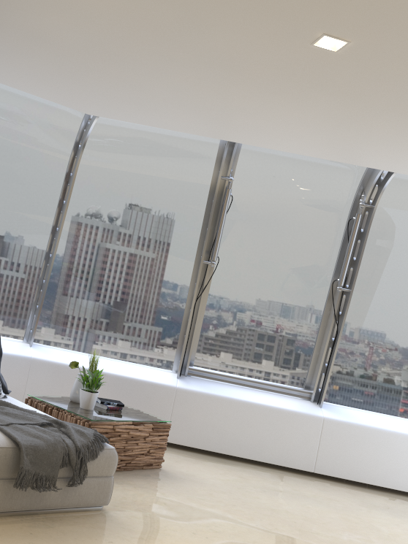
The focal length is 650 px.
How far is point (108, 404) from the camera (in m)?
5.77
